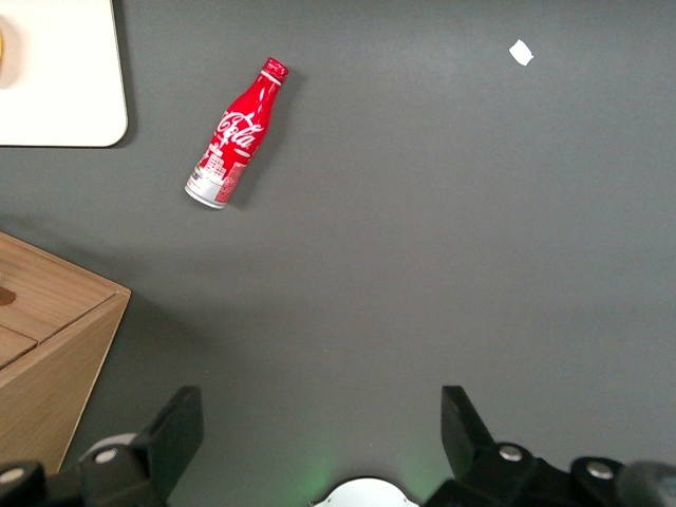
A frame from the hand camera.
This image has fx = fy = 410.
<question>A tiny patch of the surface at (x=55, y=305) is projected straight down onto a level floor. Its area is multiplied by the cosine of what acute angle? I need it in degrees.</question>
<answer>90</answer>
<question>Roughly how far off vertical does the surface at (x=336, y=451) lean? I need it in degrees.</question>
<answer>90</answer>
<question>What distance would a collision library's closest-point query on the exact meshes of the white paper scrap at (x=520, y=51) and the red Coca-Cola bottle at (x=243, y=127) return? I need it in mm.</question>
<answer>272</answer>
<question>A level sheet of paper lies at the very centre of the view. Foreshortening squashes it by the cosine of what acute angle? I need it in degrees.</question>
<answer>16</answer>
